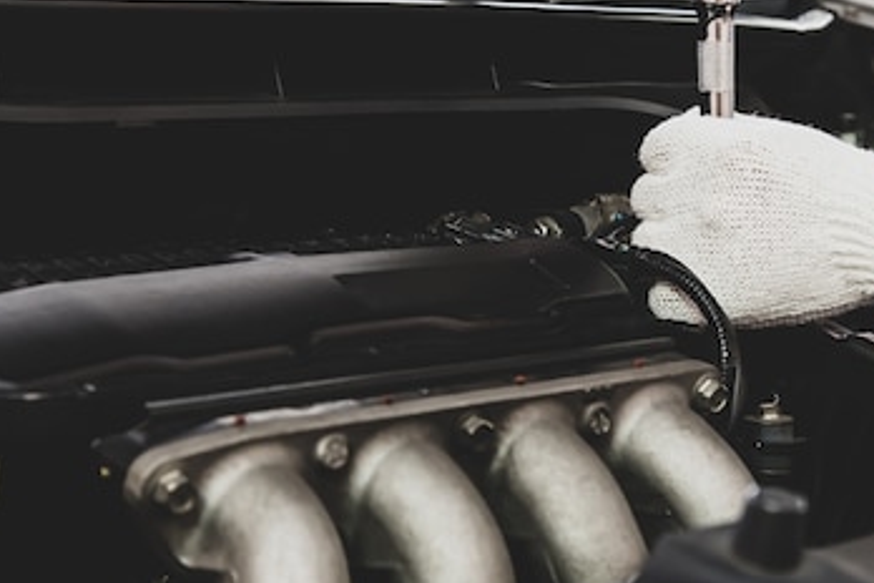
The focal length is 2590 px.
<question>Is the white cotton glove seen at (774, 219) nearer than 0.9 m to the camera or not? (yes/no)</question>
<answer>No</answer>
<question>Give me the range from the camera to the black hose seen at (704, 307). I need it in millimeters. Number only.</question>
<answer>1274</answer>
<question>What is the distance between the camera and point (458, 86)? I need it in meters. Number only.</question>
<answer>1.462</answer>
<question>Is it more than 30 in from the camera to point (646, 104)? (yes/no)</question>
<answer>Yes</answer>
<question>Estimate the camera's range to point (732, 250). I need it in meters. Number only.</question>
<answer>1.312</answer>
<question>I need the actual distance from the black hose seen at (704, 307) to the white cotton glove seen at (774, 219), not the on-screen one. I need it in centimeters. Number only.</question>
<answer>7.0</answer>
